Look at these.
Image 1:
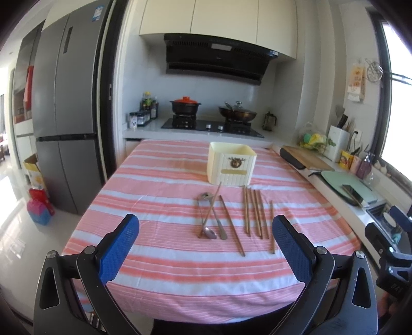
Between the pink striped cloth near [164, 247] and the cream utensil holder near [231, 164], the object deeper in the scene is the cream utensil holder.
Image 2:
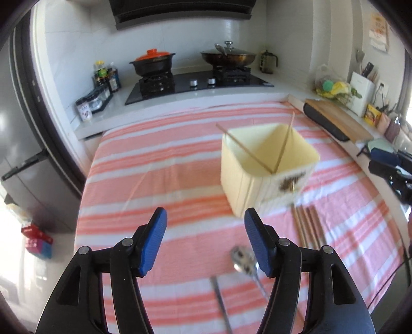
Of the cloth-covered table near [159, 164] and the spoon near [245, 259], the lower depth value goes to the spoon.
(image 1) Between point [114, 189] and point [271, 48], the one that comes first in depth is point [114, 189].
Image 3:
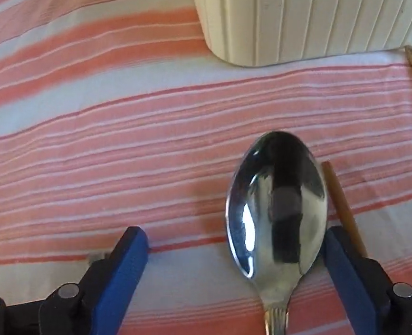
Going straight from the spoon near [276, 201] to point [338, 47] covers 4.2 in.
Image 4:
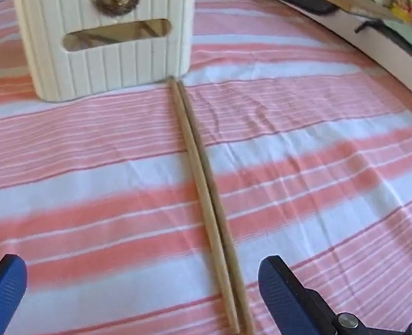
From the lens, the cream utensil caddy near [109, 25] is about 8.6 in away.
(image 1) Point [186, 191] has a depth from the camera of 20.6 in.
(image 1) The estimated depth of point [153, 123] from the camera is 45.5 in.
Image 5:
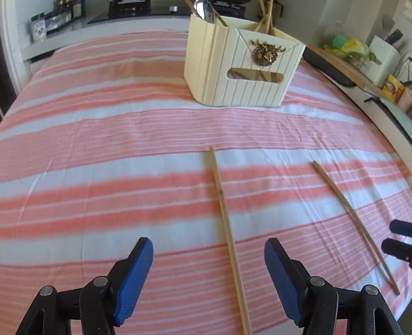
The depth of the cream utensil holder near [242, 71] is 10.2 in.
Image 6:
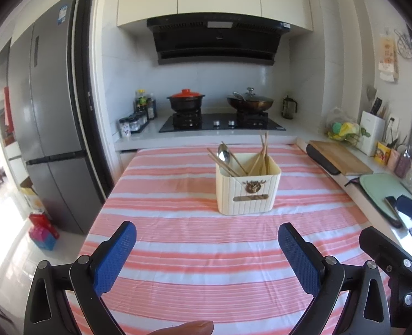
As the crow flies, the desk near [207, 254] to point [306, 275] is 12.5 in.
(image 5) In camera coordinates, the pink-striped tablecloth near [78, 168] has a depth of 7.4 in.
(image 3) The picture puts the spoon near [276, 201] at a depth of 4.0 in.
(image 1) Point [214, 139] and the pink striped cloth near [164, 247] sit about 31.3 in from each other.
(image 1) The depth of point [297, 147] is 40.6 in.
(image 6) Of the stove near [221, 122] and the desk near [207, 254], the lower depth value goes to the desk.
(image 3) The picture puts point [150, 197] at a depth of 5.1 in.
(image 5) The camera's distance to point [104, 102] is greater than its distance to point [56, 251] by 5.3 in.
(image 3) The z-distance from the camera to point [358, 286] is 2.9 in.
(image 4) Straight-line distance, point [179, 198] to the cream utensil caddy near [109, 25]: 6.0 in.
